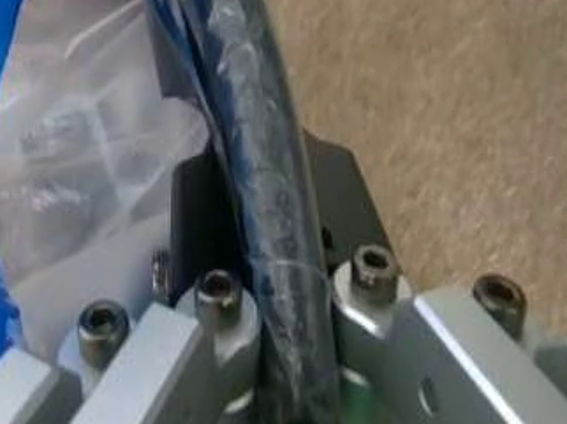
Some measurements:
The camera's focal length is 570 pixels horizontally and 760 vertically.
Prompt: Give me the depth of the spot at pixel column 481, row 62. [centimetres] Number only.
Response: 38.5

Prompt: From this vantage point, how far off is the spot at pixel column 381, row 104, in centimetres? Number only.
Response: 40.5

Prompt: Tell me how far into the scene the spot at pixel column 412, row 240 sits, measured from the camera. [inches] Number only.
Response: 15.3

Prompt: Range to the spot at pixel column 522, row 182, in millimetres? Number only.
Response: 370

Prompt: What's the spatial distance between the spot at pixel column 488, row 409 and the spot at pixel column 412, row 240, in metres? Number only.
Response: 0.322

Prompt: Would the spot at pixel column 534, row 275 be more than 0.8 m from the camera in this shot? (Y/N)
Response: N

